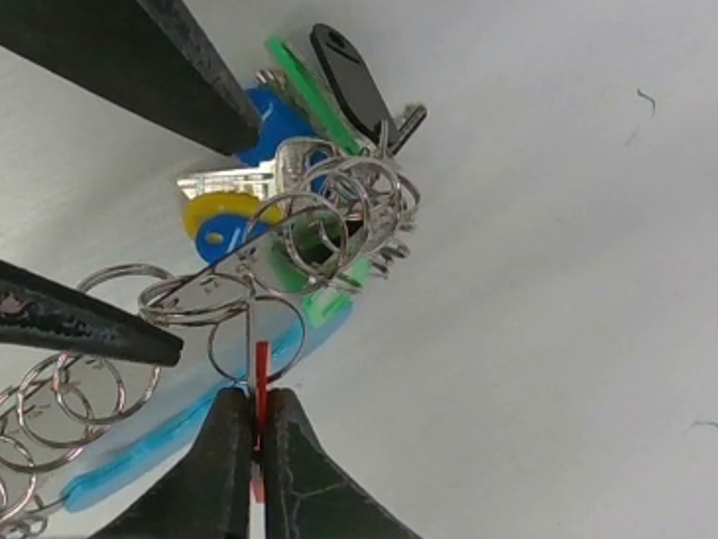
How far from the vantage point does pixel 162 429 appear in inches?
10.25

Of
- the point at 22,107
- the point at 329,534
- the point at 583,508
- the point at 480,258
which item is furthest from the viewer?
the point at 583,508

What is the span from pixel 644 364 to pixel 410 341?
0.094 meters

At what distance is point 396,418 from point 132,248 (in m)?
0.114

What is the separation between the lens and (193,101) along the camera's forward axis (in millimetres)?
116

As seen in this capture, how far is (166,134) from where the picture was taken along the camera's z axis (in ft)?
0.769

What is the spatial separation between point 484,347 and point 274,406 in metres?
0.166

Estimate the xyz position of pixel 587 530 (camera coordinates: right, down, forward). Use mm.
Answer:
(93, 107, 321)

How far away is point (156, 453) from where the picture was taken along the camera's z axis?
0.856 ft

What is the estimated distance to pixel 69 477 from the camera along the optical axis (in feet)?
0.851

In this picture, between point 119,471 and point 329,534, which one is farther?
point 119,471

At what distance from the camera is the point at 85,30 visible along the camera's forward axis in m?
0.103

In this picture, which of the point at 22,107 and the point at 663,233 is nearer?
the point at 22,107

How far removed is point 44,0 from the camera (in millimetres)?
96

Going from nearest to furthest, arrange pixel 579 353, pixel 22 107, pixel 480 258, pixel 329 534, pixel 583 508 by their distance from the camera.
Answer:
pixel 329 534, pixel 22 107, pixel 480 258, pixel 579 353, pixel 583 508

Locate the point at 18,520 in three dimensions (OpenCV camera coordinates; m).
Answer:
(-0.120, 0.089, 0.255)

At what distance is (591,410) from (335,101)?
157mm

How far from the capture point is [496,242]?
272 mm

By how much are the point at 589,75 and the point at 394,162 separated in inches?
2.76

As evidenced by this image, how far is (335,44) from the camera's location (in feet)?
0.764

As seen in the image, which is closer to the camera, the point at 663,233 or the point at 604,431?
the point at 663,233

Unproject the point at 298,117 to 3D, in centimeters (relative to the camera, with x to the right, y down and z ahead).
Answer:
(-1.9, -4.6, 23.6)
